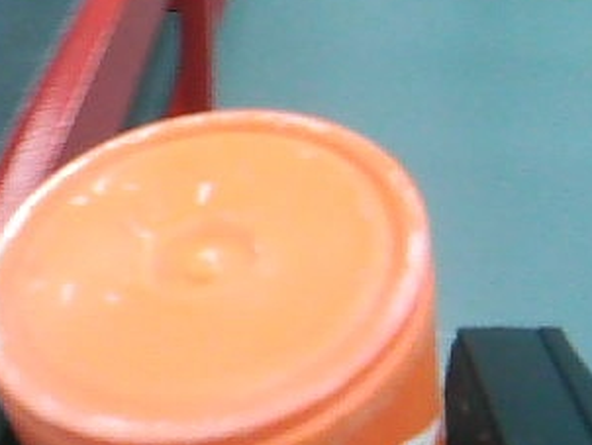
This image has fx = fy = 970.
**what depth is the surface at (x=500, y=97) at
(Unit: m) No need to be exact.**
Estimated at 2.08 m.

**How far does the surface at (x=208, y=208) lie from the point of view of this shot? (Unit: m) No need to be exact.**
I'd estimate 0.10 m.

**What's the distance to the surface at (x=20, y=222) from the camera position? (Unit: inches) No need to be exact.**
Somewhere near 4 in.

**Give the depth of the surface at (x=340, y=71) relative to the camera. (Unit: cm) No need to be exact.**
Somewhere near 213 cm.

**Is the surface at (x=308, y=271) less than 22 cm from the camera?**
Yes.

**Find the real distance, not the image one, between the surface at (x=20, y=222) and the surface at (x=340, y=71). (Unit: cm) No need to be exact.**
Best guess: 206 cm.

